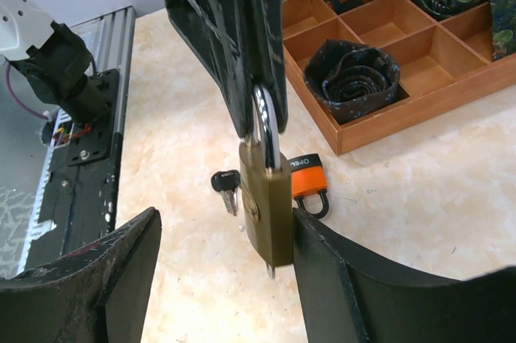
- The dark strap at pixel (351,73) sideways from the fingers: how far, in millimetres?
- 142 millimetres to the right.
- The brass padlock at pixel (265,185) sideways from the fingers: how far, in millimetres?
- 15 millimetres to the right.
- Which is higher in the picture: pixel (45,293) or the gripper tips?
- The gripper tips.
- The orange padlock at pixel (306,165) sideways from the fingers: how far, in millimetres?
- 83 millimetres to the right.
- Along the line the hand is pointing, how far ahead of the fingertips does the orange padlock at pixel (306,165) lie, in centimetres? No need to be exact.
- Around 15 centimetres.
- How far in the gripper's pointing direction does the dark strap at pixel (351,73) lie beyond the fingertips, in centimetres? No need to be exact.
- Around 25 centimetres.
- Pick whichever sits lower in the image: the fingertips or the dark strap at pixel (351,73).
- The fingertips.
